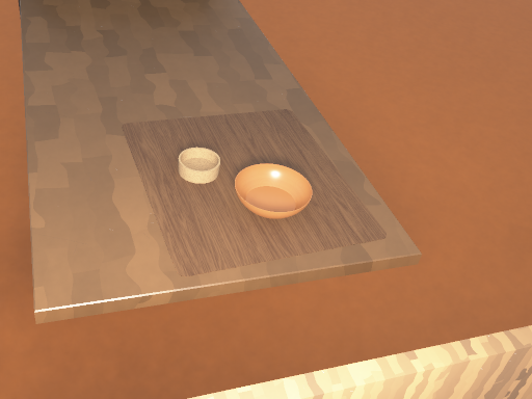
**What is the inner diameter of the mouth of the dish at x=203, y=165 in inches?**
2.8

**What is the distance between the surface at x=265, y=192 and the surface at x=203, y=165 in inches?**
5.3

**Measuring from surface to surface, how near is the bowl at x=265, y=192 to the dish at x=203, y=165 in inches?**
2.0

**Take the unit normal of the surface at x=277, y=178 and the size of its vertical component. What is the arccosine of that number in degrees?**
51

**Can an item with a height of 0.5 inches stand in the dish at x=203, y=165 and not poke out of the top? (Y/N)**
Y

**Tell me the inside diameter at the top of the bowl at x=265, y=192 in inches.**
5.3

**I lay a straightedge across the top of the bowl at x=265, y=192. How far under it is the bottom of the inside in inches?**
1.4

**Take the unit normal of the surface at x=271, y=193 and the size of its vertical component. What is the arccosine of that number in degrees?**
0

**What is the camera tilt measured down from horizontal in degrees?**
39

